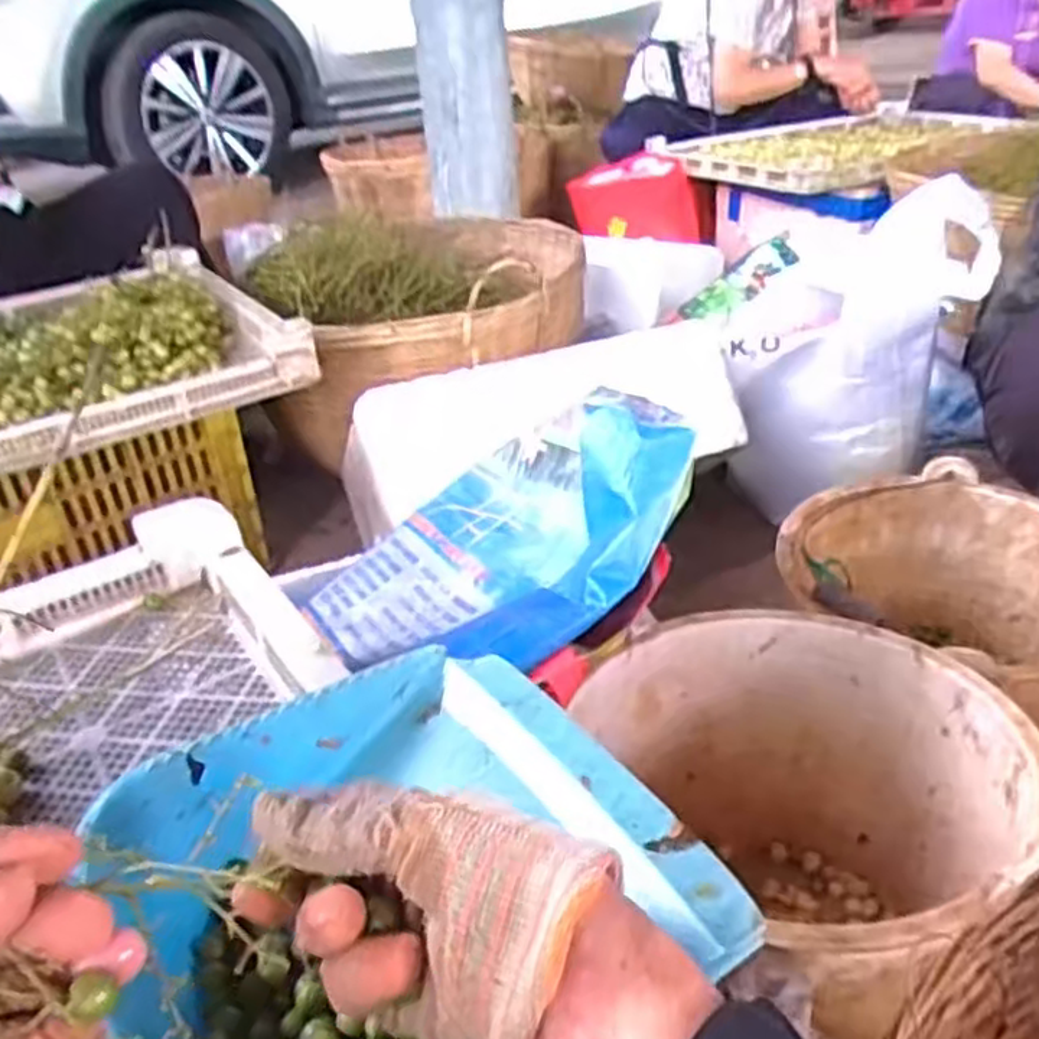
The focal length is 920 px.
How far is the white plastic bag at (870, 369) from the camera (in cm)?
116.2
